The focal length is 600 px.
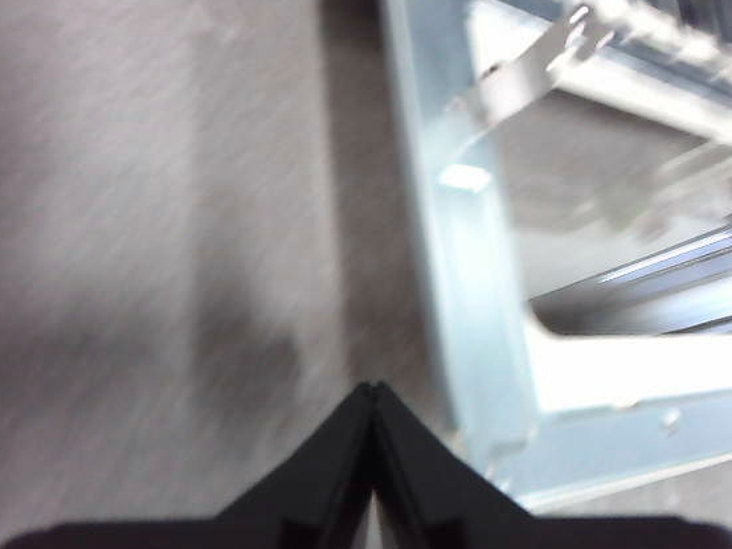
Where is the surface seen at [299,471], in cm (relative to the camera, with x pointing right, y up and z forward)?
(-1.0, -3.0, 9.1)

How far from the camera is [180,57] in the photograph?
178mm

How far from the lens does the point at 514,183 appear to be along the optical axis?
246 millimetres

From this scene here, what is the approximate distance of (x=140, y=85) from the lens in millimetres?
169

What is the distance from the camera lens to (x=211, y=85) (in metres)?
0.18

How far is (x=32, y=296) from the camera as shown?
141 mm

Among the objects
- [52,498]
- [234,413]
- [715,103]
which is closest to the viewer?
[52,498]

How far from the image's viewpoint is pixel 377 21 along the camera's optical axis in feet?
0.74

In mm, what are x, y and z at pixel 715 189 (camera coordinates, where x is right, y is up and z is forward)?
(196, 48, 338)

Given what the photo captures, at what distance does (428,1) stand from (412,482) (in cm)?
13.3

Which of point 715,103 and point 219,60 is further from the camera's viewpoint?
point 715,103

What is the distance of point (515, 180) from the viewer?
24.7 cm

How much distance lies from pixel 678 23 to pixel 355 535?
0.25 metres

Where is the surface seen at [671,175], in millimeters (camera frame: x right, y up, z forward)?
(160, 52, 316)

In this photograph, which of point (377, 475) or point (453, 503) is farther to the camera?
point (377, 475)

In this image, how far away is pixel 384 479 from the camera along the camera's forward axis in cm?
10.2

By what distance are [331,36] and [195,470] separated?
5.86 inches

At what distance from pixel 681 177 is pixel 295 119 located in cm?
22.8

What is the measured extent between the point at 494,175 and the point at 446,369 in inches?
2.23

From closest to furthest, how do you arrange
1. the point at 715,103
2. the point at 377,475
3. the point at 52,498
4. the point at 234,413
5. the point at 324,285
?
the point at 377,475 → the point at 52,498 → the point at 234,413 → the point at 324,285 → the point at 715,103

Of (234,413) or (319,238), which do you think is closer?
(234,413)

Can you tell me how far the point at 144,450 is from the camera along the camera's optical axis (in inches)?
5.74

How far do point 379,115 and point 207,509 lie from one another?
139 millimetres
